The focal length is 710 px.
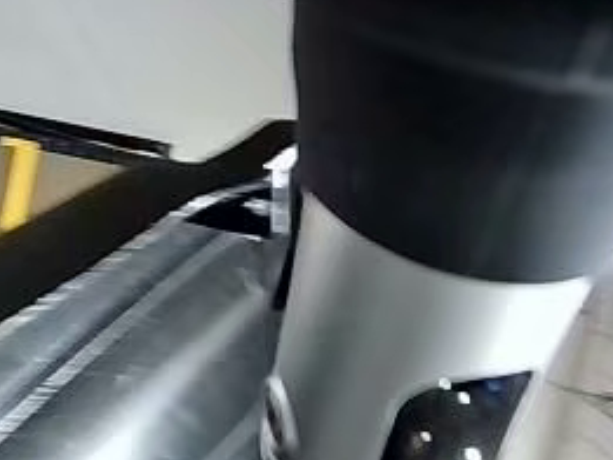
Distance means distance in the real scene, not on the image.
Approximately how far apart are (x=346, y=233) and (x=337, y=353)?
1.8 centimetres

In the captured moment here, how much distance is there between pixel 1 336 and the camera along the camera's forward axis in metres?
0.15

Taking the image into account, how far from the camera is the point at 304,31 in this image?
0.07m

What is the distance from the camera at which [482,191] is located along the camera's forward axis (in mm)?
74

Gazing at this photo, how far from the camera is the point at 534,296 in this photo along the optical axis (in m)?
0.09

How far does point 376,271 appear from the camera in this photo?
8.7 cm

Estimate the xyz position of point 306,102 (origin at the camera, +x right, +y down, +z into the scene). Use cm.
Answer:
(0.0, -1.5, 8.1)

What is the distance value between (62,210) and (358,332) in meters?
0.12

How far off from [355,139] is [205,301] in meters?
0.11

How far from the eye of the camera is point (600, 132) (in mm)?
69

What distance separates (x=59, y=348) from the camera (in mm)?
155

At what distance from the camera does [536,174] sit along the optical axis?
0.07 metres

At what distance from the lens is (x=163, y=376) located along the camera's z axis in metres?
0.16

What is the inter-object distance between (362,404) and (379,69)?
4.9 centimetres

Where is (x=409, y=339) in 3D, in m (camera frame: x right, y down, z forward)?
(0.012, 0.013, 0.091)

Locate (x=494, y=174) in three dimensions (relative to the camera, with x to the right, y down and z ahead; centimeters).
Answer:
(1.8, -0.6, 7.3)
